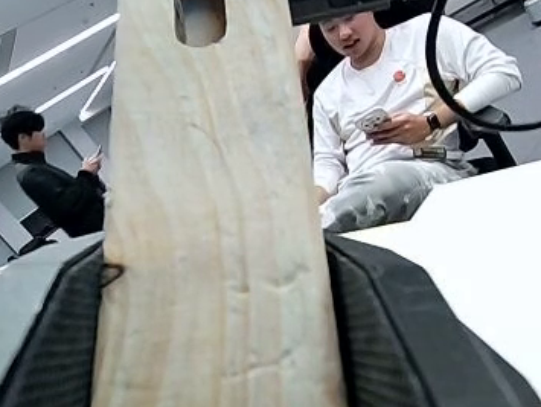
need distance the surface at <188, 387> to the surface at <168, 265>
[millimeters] Just about 21 millimeters.
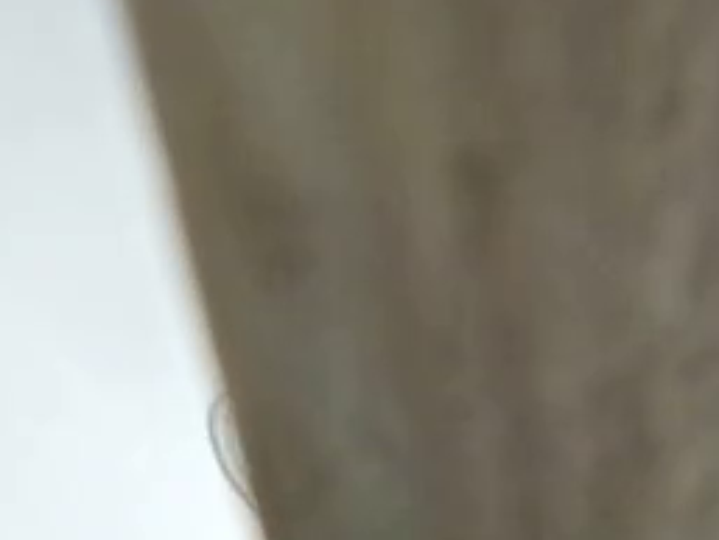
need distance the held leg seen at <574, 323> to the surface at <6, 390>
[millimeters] Just about 237 millimeters.
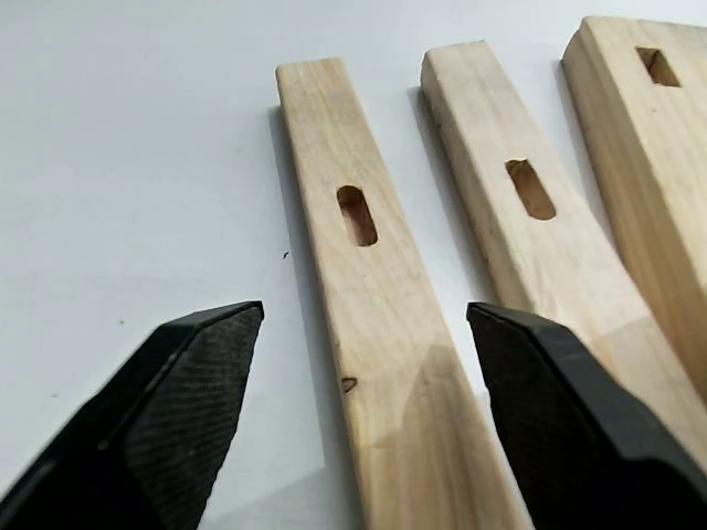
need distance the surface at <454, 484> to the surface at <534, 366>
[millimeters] Just about 45 millimeters.
